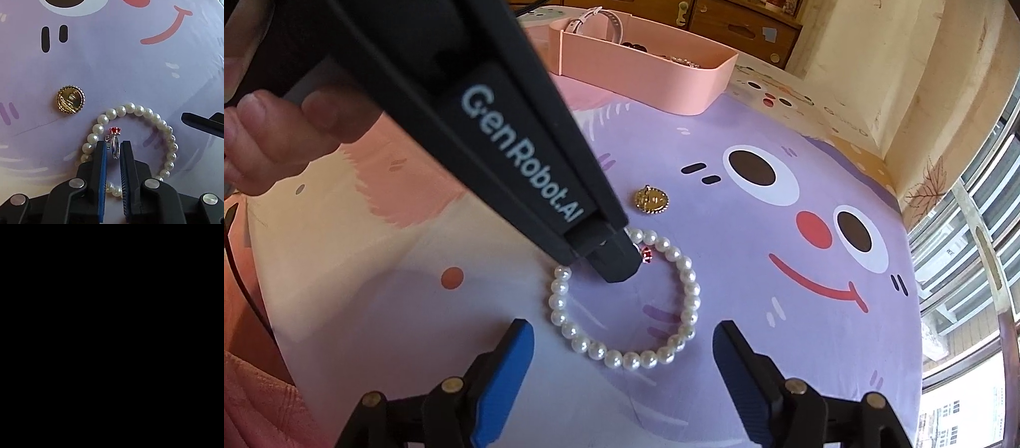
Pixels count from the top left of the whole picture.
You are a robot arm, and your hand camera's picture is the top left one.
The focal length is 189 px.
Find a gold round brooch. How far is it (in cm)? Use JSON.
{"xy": [71, 99], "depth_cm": 12.6}
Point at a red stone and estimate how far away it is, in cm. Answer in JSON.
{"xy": [115, 130], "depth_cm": 13.2}
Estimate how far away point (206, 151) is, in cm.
15.6
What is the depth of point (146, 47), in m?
0.156
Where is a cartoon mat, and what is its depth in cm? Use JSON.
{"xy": [111, 30], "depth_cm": 15.0}
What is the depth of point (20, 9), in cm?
13.2
